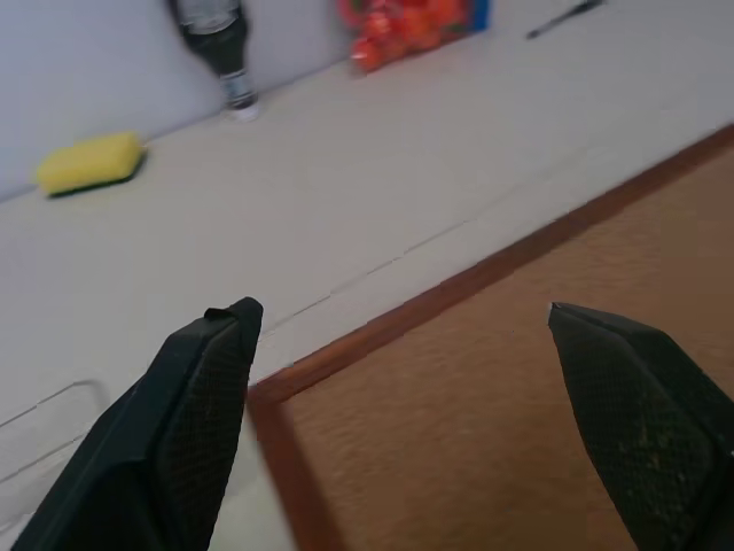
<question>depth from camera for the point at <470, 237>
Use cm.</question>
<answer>approx. 31.1 cm</answer>
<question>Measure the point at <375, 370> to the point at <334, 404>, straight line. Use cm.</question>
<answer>approx. 2.8 cm</answer>
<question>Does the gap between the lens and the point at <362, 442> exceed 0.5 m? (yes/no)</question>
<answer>no</answer>
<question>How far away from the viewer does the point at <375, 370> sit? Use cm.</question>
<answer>approx. 23.7 cm</answer>
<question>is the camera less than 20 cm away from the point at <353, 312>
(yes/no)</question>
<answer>no</answer>
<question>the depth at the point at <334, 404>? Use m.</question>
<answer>approx. 0.227 m</answer>
